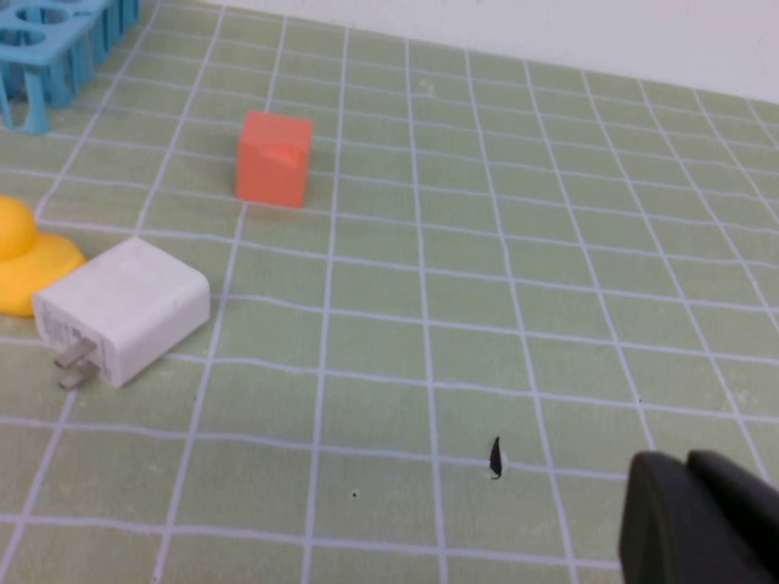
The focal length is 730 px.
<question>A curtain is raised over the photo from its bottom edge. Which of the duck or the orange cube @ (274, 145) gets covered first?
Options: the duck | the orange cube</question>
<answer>the duck</answer>
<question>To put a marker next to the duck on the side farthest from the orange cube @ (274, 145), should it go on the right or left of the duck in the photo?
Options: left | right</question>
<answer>left</answer>
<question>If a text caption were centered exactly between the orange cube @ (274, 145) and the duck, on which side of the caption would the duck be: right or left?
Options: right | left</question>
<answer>left</answer>
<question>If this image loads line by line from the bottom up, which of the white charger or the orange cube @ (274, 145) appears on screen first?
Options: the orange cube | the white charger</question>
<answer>the white charger</answer>
